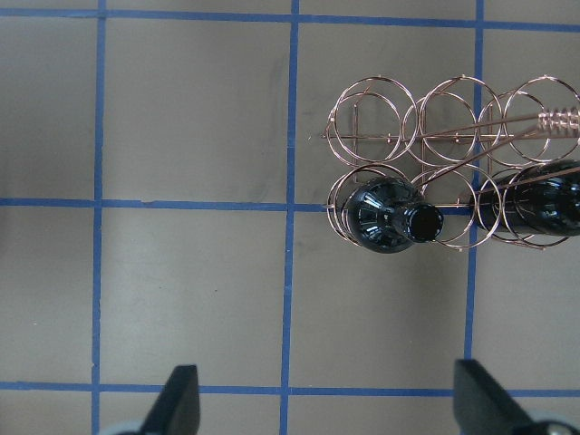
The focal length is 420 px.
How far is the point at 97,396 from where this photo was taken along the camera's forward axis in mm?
542

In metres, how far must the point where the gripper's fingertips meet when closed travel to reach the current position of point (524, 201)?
0.339

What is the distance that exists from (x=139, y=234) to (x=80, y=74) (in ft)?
0.702

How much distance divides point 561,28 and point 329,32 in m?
0.302

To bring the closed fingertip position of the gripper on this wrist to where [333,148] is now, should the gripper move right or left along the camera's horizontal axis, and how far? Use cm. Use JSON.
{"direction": "right", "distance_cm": 3.3}

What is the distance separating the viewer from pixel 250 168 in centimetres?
53.6

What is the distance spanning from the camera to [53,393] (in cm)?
54.1

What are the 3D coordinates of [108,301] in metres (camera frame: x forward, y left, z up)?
(0.538, 0.240, -0.111)

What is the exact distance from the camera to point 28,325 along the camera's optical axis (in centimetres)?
53.7

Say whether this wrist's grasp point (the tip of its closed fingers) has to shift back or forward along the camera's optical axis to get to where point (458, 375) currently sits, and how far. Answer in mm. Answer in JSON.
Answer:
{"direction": "back", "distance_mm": 18}

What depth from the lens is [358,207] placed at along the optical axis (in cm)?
38.2

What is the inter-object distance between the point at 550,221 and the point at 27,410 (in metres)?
0.655

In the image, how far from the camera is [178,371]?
0.456ft

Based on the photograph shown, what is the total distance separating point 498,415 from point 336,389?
1.541ft

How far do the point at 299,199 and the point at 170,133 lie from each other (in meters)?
0.184

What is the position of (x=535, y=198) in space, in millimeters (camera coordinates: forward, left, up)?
(398, -229, 15)

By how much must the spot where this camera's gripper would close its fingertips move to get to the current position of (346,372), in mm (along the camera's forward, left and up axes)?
(388, -56, -146)

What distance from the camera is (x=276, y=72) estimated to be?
53.2 centimetres

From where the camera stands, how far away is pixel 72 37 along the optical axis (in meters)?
0.524

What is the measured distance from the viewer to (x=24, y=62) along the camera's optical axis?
1.718ft

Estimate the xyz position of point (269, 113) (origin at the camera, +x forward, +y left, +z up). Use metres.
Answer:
(0.534, 0.033, 0.129)

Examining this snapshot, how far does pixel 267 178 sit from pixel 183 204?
0.113 meters
